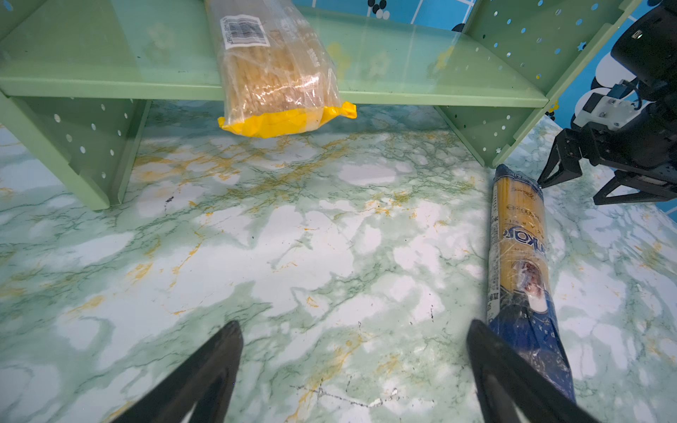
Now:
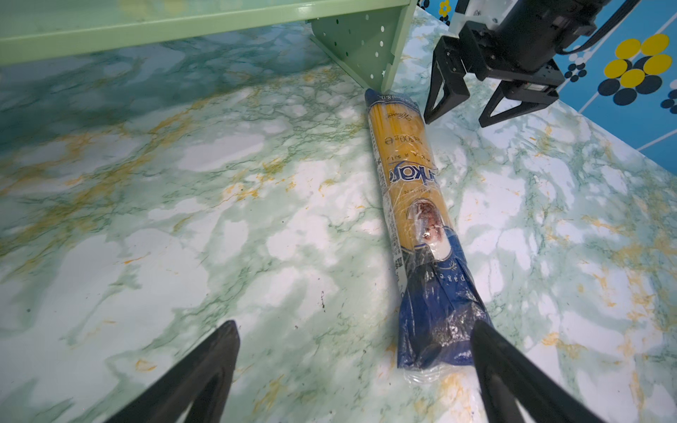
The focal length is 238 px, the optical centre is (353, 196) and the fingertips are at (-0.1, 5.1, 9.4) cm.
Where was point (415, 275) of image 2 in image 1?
[509, 309]
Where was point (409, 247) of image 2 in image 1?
[508, 289]
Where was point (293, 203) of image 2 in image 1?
[413, 229]
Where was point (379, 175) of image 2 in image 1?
[493, 229]
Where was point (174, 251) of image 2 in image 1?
[333, 233]
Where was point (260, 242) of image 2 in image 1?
[388, 249]
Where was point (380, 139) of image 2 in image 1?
[503, 203]
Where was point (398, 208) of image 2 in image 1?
[506, 258]
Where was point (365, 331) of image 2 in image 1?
[464, 351]
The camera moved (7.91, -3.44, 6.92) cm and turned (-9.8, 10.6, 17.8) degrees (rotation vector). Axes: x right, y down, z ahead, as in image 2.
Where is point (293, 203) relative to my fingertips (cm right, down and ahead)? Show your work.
In image 1: (413, 229)
Lens distortion: small
With the camera's turn undone = (413, 229) rotated by (9.8, -10.6, -17.8) degrees = (369, 176)
Disparity in x = 369 - 293 = 76 px
Pixels from centre = 369 - 353 = 16 px
Depth = (focal length · move right - pixels from centre · move ahead) / disparity = (238 · 7.91 - 16 · 6.92) / 76 = (1882.58 - 110.72) / 76 = 1771.86 / 76 = 23.3 cm
Right of the camera = (x - centre x) · depth / focal length = (293 - 353) · 23.3 / 238 = -5.9 cm
Down from the camera = (y - centre y) · depth / focal length = (203 - 196) · 23.3 / 238 = 0.7 cm
From the fingertips = (right, down, depth) - fingertips = (-5.9, 0.7, 23.3) - (-0.1, 5.1, 9.4) = (-5.8, -4.4, 13.9) cm
Between the fingers? no
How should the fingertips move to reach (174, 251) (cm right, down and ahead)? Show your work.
In image 1: (333, 233)
Lens distortion: small
With the camera's turn undone = (333, 233) rotated by (9.8, -10.6, -17.8) degrees = (295, 204)
Disparity in x = 295 - 174 = 121 px
Pixels from centre = 295 - 353 = -58 px
Depth = (focal length · move right - pixels from centre · move ahead) / disparity = (238 · 7.91 - (-58) · 6.92) / 121 = (1882.58 - (-401.36)) / 121 = 2283.94 / 121 = 18.9 cm
Right of the camera ≈ -14.3 cm
Down from the camera ≈ 4.1 cm
From the fingertips = (right, down, depth) - fingertips = (-14.3, 4.1, 18.9) - (-0.1, 5.1, 9.4) = (-14.2, -1.0, 9.5) cm
Between the fingers? no
